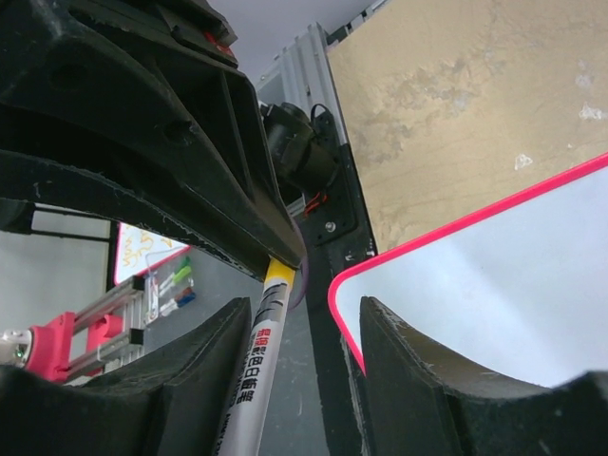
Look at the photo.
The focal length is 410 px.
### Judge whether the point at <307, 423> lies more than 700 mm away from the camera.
no

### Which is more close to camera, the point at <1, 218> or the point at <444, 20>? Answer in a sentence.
Comparing the point at <1, 218> with the point at <444, 20>, the nearer to the camera is the point at <444, 20>.

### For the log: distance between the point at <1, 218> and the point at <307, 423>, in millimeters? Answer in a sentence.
In the real scene, the point at <1, 218> and the point at <307, 423> are separated by 2460 mm, point to point.

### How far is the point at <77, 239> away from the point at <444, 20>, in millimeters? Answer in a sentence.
The real-world distance between the point at <77, 239> and the point at <444, 20> is approximately 2879 mm.

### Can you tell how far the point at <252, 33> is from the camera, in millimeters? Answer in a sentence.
The z-distance from the camera to the point at <252, 33> is 699 mm.

